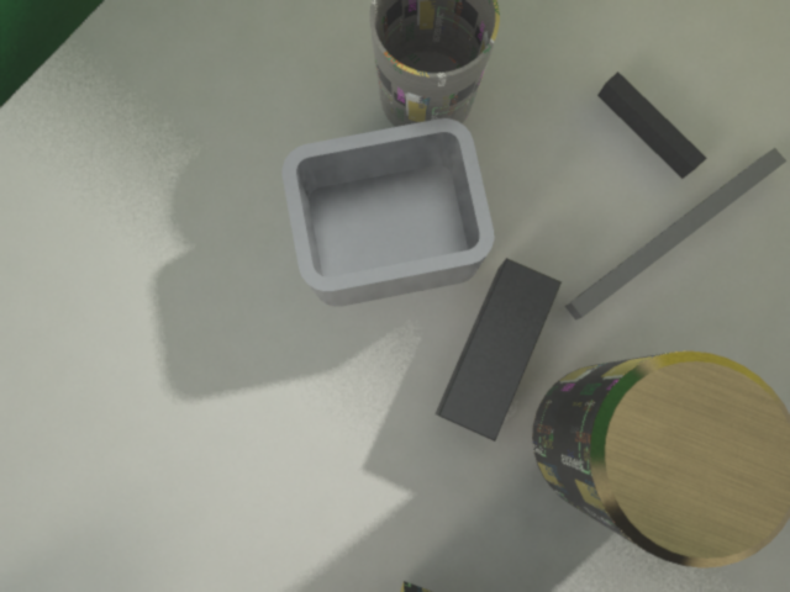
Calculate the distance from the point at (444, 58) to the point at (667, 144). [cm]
12.6 centimeters

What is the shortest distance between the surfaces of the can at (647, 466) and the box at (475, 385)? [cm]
1.7 centimeters

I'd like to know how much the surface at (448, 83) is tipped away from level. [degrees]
89°

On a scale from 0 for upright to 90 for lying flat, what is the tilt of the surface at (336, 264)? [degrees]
90°

